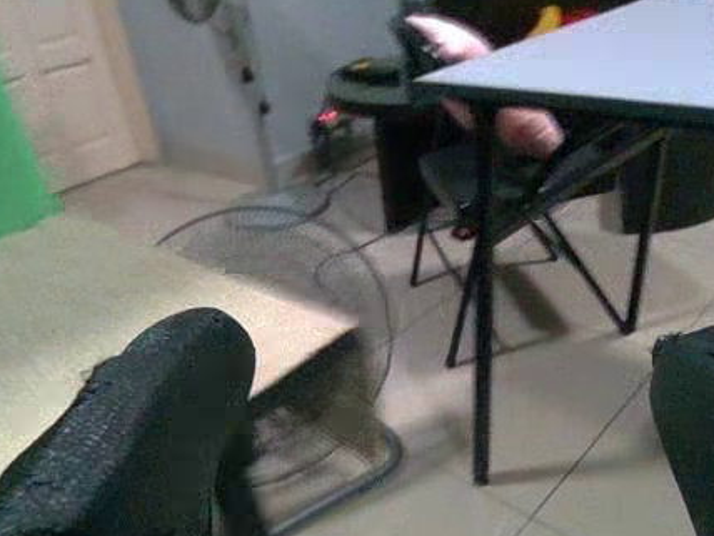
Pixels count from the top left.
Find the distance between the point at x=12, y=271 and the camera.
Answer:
19.2 inches
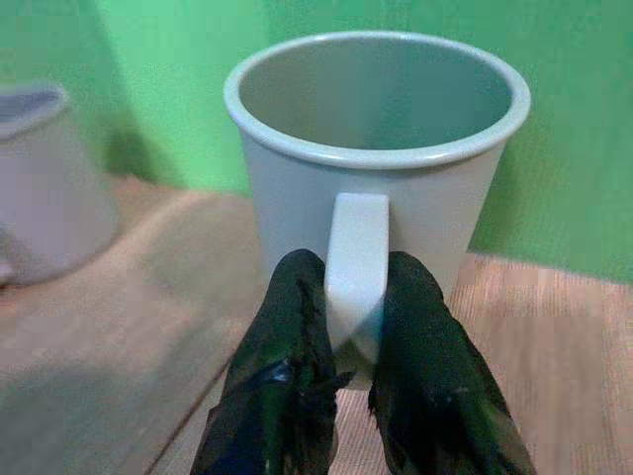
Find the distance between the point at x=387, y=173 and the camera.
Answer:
3.5 inches
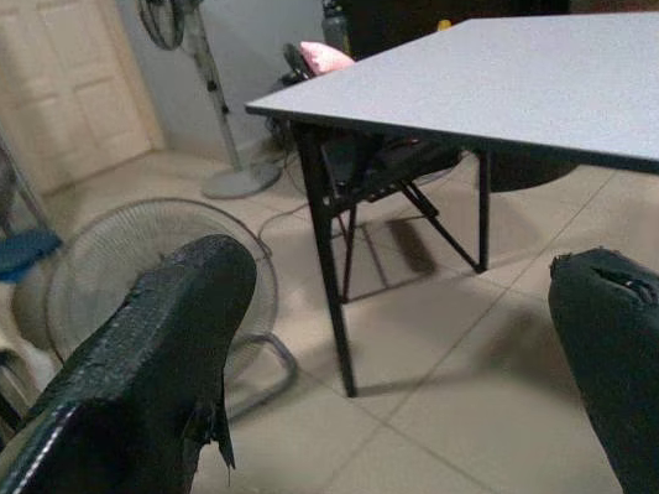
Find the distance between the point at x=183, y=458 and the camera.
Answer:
2.9 inches
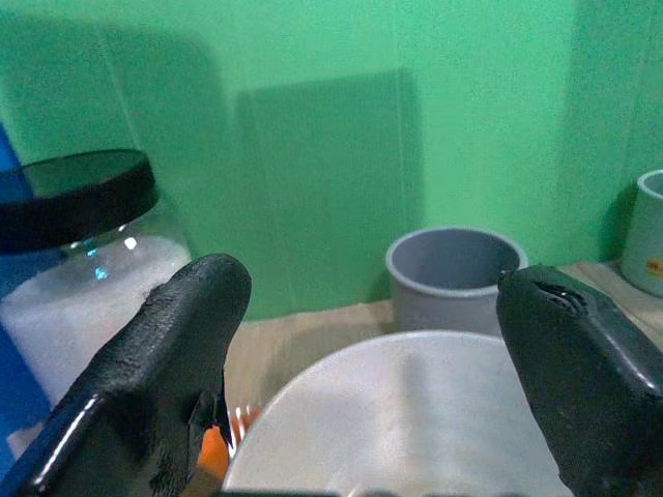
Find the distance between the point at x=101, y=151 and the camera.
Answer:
10.8 inches
